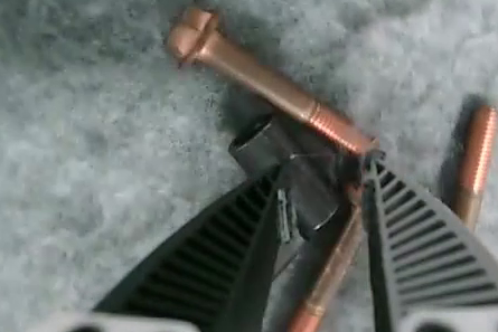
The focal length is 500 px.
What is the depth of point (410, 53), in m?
0.16
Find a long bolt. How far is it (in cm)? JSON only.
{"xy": [269, 86], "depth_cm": 14.4}
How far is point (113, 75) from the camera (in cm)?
14.3
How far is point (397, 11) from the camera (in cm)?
15.9
